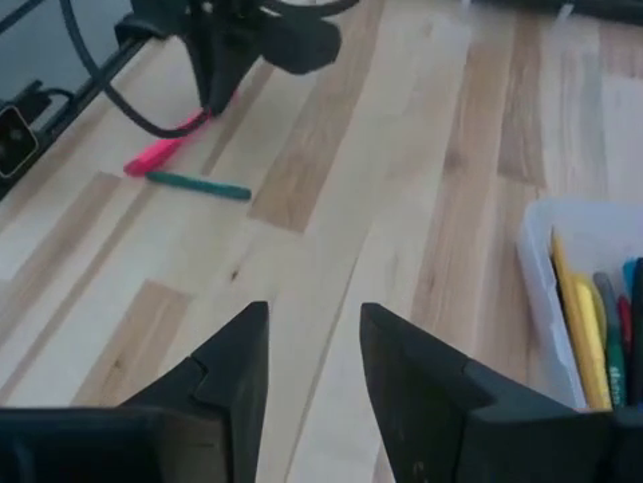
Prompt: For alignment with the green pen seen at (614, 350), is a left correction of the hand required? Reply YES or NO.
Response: NO

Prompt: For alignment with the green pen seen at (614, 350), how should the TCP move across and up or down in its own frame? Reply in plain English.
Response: To line the gripper up with the green pen seen at (614, 350) in its own frame, it should move 197 mm to the right and 97 mm down.

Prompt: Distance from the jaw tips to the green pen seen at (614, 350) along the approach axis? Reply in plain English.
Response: The axial distance from the jaws to the green pen seen at (614, 350) is 128 mm.

